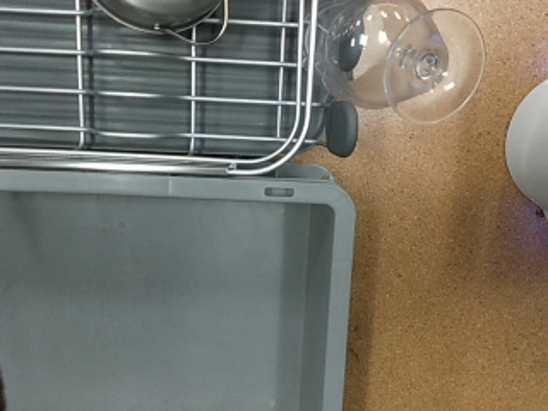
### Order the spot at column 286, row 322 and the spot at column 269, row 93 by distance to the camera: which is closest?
the spot at column 269, row 93

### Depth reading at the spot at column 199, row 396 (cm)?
53.2 cm

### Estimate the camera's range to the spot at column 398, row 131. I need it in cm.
52.9 cm

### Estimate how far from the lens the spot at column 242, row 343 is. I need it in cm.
52.2 cm

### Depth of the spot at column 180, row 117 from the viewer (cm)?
45.0 cm

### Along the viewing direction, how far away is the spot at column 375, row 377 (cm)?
58.4 cm

